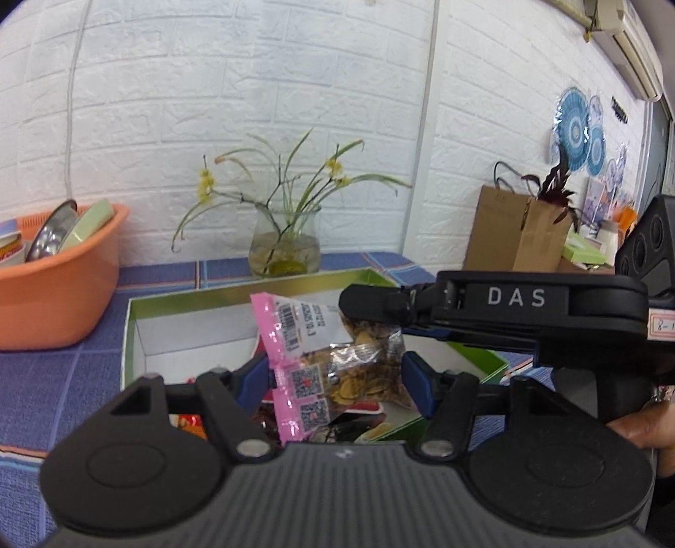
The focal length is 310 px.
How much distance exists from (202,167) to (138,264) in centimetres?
20.6

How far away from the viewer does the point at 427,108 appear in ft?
1.819

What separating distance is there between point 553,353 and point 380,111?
0.548m

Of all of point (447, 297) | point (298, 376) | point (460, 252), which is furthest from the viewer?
point (460, 252)

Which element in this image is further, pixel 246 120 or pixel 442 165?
pixel 442 165

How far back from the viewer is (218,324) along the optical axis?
0.998 feet

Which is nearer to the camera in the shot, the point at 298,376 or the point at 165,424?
the point at 165,424

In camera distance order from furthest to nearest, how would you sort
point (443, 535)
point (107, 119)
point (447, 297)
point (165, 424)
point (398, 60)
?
1. point (398, 60)
2. point (107, 119)
3. point (447, 297)
4. point (165, 424)
5. point (443, 535)

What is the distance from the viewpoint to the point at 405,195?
0.633m

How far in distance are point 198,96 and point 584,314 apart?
53.7 cm

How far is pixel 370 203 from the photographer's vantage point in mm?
609

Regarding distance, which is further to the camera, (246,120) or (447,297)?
(246,120)

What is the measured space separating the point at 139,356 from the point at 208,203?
24.2cm

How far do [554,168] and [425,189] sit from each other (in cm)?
34.4

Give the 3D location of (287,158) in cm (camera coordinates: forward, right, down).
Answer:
(50.3, -10.5, -21.0)

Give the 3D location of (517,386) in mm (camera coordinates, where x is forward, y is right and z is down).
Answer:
(85, 53, 33)

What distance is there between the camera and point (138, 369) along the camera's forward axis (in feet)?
0.710

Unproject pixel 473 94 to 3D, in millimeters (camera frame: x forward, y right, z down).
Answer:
(587, 286, -427)

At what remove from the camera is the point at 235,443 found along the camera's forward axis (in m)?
0.060

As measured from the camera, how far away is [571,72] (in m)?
0.677

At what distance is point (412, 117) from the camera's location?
56.0 cm

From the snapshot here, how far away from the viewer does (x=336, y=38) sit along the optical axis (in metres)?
0.432

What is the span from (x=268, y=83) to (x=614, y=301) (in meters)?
0.533
